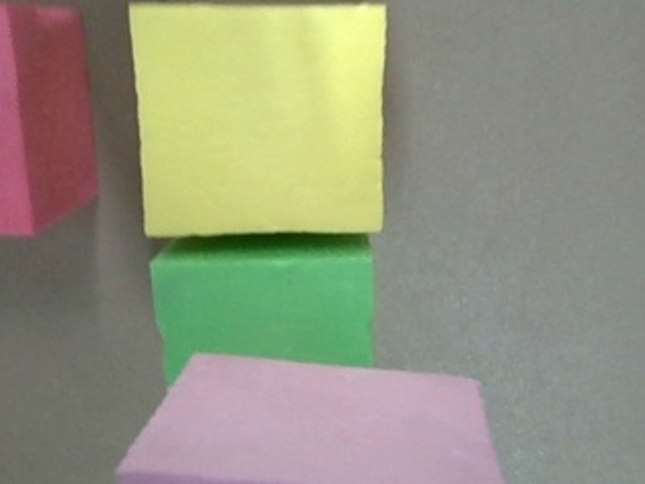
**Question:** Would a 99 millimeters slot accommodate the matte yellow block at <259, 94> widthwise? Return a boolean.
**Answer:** True

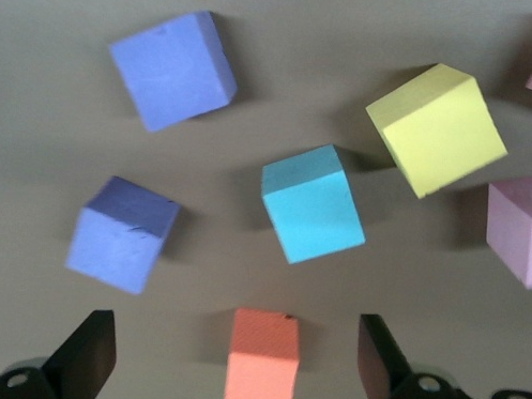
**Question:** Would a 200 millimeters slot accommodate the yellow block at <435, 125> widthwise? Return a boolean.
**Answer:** True

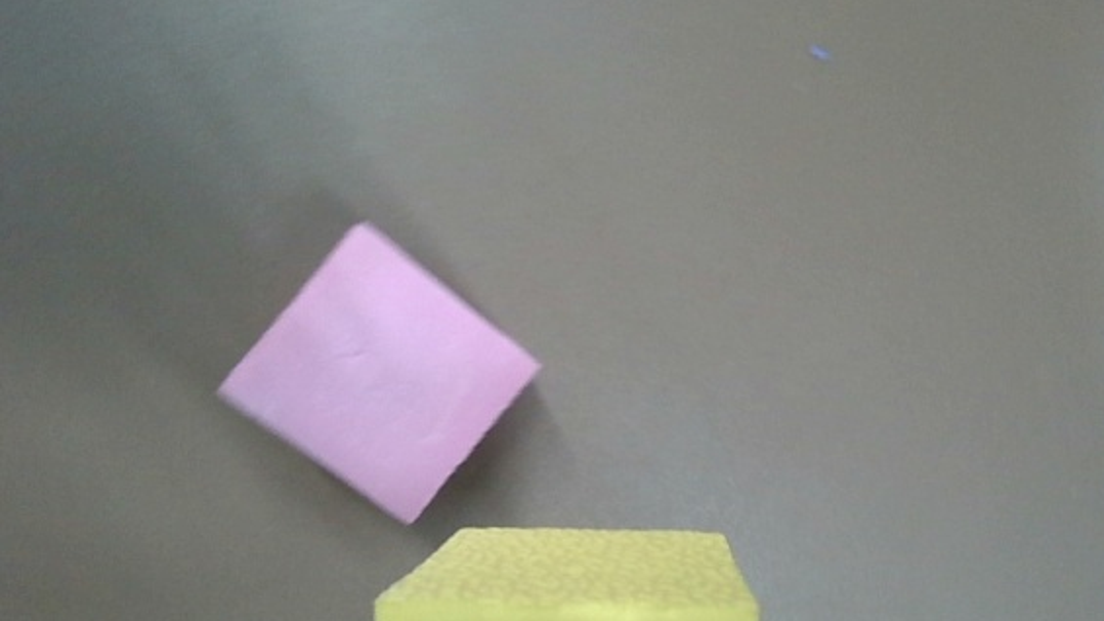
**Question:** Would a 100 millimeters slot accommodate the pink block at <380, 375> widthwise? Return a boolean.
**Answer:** True

